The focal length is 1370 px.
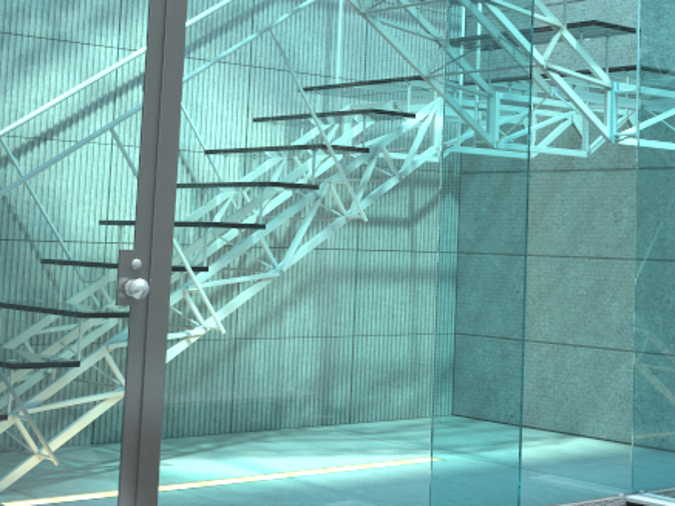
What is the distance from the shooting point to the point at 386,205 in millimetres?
4136

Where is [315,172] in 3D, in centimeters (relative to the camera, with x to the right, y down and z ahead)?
(-6, -23, 397)

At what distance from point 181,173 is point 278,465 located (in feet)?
2.84

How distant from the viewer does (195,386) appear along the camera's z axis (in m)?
3.76

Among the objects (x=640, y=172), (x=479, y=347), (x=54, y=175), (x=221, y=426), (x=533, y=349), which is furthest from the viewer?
(x=640, y=172)

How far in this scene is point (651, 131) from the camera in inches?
188

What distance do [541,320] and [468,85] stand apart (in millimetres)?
870

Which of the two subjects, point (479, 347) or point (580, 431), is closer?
point (479, 347)

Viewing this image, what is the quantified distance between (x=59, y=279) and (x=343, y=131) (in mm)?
963

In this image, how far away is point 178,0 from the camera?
3666 mm

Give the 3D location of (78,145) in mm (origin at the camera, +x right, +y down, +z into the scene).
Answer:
(-649, -274, 3524)

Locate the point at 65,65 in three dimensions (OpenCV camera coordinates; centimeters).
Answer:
(-68, -47, 349)

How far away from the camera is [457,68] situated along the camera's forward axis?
4211 mm

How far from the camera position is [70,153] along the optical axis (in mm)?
3513

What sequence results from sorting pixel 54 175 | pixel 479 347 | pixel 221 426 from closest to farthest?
1. pixel 54 175
2. pixel 221 426
3. pixel 479 347

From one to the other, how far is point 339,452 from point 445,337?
0.48 m

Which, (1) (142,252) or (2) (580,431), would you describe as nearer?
(1) (142,252)

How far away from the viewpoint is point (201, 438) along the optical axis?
12.4 ft

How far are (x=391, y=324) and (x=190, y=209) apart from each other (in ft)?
2.55

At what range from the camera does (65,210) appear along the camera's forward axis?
11.5ft

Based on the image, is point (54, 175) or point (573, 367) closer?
point (54, 175)

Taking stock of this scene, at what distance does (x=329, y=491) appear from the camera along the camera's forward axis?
13.3 feet

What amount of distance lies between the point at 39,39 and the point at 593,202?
2.08 m
